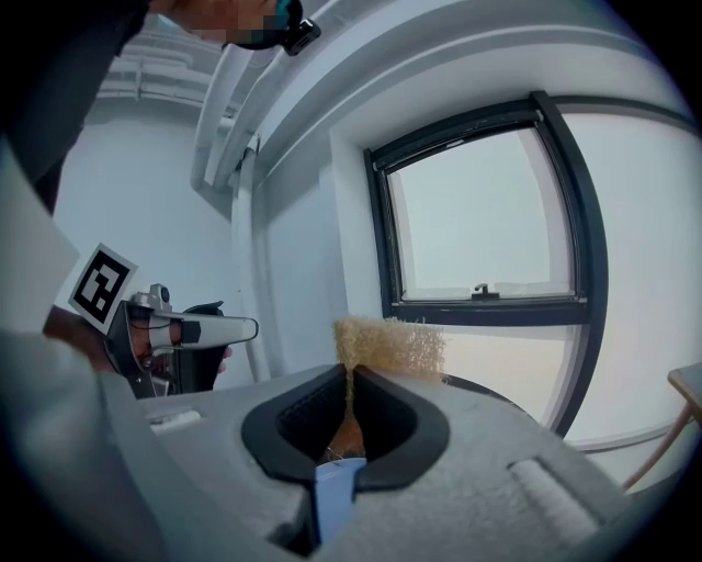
<question>Give the depth of the sponge at (389, 346) relative to the camera. Reply in plain English.</question>
<answer>That's 98 millimetres.</answer>
<question>The spot at (222, 260) — depth? Reply in plain English.</question>
<answer>Looks like 1079 millimetres.</answer>
<question>the depth at the spot at (500, 352)? Reply in plain English.</question>
<answer>I'd say 555 millimetres.</answer>
<question>i need the depth for the spot at (391, 302)
Reply in plain English.</question>
<answer>Its depth is about 826 millimetres.</answer>
<question>Judge whether the spot at (351, 339) lies more than 50 millimetres away from the camera. (yes/no)</question>
<answer>yes</answer>
<question>Identify the one closer to the camera: the spot at (292, 276) or the spot at (219, 303). Reply in plain English.</question>
<answer>the spot at (219, 303)</answer>
